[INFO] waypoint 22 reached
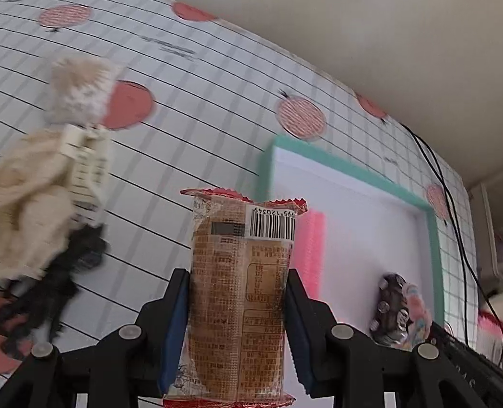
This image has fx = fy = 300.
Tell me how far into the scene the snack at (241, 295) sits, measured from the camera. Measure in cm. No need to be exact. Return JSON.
{"estimate_cm": 11}
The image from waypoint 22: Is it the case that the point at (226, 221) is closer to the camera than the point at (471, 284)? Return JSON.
{"estimate": true}
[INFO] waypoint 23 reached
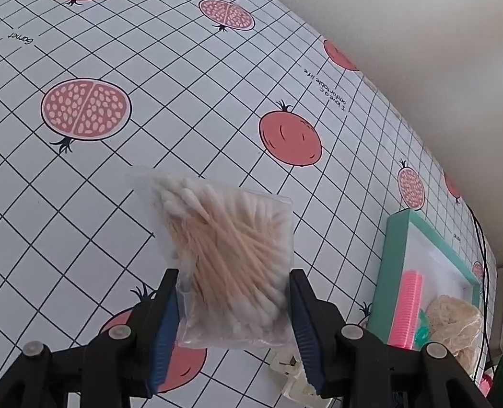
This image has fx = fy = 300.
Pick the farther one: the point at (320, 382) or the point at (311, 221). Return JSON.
{"estimate": "point at (311, 221)"}
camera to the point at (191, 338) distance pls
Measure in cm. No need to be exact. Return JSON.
{"estimate_cm": 12}
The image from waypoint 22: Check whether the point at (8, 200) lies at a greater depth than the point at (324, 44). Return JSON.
{"estimate": false}
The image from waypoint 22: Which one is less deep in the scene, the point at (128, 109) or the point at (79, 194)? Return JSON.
{"estimate": "point at (79, 194)"}
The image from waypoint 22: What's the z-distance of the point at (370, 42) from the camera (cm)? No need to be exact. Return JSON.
{"estimate_cm": 39}
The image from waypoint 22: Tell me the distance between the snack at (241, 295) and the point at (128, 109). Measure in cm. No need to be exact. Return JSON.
{"estimate_cm": 21}
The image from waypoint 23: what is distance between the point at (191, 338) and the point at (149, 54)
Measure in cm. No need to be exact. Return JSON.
{"estimate_cm": 24}
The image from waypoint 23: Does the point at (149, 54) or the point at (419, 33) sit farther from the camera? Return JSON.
{"estimate": "point at (419, 33)"}
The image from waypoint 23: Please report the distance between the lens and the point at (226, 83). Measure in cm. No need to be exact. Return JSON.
{"estimate_cm": 26}
